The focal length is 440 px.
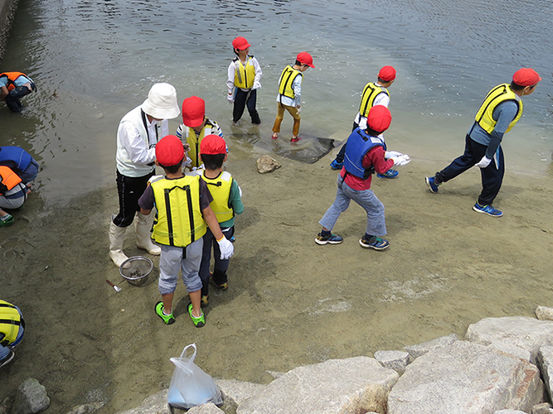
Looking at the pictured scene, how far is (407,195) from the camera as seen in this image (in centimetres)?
658

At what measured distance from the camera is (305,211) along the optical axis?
5928 millimetres

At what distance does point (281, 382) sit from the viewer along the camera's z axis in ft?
9.85

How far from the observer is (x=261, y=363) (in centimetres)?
359

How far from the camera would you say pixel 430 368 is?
305 cm

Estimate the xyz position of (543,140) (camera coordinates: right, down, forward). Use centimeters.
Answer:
(530, -133, 931)

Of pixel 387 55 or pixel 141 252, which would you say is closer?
pixel 141 252

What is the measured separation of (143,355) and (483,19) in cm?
1752

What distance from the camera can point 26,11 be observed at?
49.1ft

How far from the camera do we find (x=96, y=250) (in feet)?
16.1

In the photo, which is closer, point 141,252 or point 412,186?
point 141,252

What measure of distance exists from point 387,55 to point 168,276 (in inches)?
450

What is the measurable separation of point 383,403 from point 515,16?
1828cm

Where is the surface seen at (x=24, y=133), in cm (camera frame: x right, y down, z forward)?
(-435, -127, 735)

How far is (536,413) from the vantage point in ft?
9.28

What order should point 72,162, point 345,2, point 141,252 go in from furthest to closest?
1. point 345,2
2. point 72,162
3. point 141,252

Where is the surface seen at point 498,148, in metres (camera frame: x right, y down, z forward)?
(2.75, -0.73, 5.77)

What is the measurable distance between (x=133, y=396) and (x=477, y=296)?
325 cm

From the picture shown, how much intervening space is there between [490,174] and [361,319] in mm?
3036

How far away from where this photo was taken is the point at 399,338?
3.86 meters

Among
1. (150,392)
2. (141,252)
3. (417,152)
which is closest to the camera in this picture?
(150,392)

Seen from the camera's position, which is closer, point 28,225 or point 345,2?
point 28,225

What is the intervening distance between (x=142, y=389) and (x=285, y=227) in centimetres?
270
